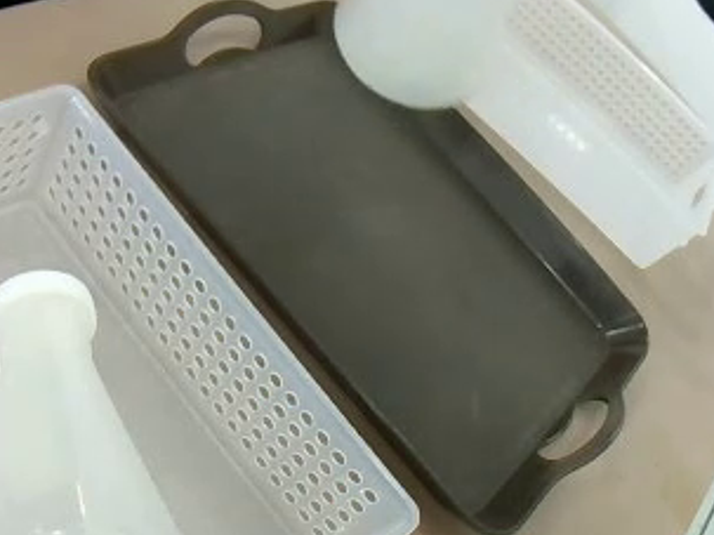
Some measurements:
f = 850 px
How far back from the lens is point (272, 185) in metres? 0.566 m
If I'm looking through this camera, how far away is point (616, 390) in metres? 0.595 m
Is point (48, 493) more distant from the camera than 0.52 m? No
dist point (62, 276) to point (159, 352) in metres? 0.081 m
Camera distance of point (62, 276) in metres? 0.381 m
If I'm looking through this camera, how far away is point (514, 203) in metres? 0.677 m
In this picture, how far from the camera is point (222, 5) in metres? 0.601 m
